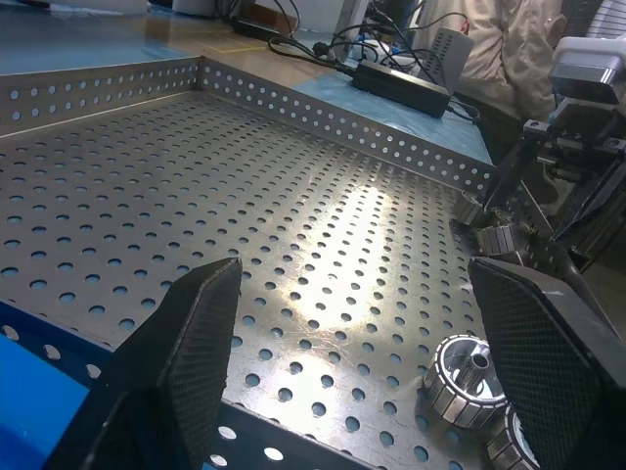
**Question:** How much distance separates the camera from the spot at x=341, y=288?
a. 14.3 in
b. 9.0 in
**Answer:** b. 9.0 in

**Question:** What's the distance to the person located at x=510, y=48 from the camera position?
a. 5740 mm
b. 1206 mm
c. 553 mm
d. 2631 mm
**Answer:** b. 1206 mm

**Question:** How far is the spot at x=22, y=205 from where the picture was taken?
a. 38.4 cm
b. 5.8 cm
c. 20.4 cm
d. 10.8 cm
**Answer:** c. 20.4 cm

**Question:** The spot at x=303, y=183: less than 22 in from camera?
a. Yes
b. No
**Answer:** a. Yes

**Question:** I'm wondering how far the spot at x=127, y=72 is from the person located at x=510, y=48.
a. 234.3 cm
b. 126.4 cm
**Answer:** b. 126.4 cm

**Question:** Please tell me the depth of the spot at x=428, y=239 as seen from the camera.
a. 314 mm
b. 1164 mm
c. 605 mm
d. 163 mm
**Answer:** a. 314 mm

